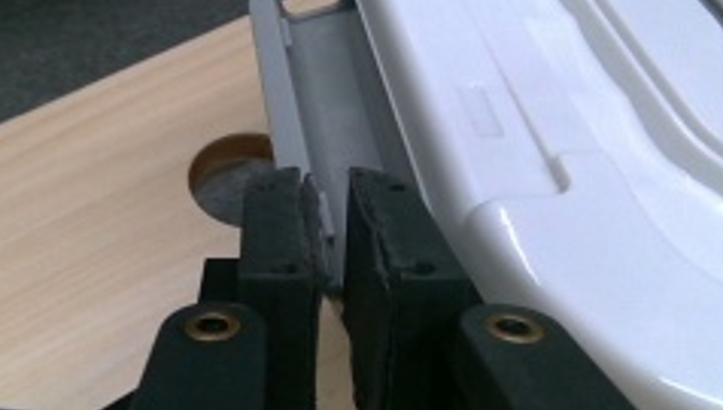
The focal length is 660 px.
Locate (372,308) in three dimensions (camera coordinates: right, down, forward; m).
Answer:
(0.001, 0.013, 0.087)

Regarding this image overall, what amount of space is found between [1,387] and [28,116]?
11.9 centimetres

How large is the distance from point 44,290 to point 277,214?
0.509 feet

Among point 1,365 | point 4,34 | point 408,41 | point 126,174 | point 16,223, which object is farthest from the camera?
point 4,34

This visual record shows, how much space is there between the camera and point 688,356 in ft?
0.280

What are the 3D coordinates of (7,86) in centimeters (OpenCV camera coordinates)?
(-64.1, -21.5, 110.8)

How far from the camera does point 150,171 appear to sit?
0.823 ft

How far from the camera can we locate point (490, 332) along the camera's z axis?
7.4 cm

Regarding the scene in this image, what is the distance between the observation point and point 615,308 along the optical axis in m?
0.088

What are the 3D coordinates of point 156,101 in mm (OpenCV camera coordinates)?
(-89, -45, 275)

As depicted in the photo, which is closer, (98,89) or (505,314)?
(505,314)

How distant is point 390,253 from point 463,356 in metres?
0.016

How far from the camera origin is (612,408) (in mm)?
64

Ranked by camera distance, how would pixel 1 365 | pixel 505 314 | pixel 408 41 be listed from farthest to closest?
1. pixel 1 365
2. pixel 408 41
3. pixel 505 314

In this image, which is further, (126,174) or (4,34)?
(4,34)

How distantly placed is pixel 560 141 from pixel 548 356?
0.165 feet

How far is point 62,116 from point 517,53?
0.651 feet

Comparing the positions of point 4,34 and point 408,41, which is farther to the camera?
point 4,34

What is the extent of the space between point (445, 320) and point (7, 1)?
144.2 centimetres

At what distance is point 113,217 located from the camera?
0.234 m

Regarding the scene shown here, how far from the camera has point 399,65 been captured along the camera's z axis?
0.424 ft

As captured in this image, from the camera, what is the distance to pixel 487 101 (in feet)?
0.391

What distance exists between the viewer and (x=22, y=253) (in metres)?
0.218
